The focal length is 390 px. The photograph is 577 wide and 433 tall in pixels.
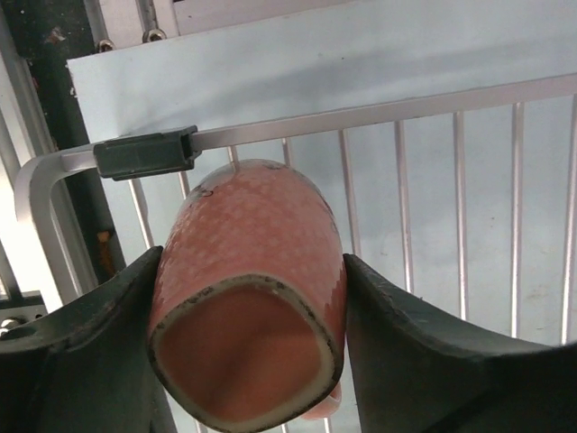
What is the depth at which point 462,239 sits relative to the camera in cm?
22.3

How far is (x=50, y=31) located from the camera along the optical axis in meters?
0.207

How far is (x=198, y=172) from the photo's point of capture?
0.698ft

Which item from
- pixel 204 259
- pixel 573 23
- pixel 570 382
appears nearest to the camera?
pixel 570 382

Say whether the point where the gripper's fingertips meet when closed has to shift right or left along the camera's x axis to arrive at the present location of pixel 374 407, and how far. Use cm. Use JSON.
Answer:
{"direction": "right", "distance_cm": 3.4}

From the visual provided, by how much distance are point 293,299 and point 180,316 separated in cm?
2.7

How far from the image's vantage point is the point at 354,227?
222 millimetres

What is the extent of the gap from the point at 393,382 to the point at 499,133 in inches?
6.56

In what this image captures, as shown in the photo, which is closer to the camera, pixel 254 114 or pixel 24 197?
pixel 24 197

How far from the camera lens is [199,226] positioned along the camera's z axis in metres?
0.109

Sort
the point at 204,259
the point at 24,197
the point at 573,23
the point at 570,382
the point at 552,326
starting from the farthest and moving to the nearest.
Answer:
the point at 552,326 → the point at 573,23 → the point at 24,197 → the point at 204,259 → the point at 570,382

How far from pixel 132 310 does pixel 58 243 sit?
0.194 ft

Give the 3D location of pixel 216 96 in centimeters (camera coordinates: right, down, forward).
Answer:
(-3.8, -6.3, 20.1)

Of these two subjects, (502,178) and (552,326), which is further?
(552,326)

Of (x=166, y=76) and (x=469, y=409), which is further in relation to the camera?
(x=166, y=76)

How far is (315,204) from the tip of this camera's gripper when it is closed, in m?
0.036

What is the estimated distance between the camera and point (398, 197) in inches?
8.54

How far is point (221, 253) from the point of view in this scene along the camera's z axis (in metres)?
0.096

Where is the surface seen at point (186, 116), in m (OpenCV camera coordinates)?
(-0.055, -0.053, 0.204)

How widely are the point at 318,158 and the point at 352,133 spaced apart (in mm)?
22

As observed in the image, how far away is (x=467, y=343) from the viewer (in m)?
0.068

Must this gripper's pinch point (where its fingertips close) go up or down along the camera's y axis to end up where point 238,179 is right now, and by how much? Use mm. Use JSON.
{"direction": "up", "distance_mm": 31}

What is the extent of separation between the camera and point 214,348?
9.4 cm

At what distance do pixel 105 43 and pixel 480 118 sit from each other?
0.679 ft

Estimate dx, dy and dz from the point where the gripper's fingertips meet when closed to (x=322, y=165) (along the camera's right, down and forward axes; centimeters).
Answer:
(2.9, -4.6, 6.3)

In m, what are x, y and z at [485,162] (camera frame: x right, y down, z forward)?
(0.104, -0.028, 0.211)
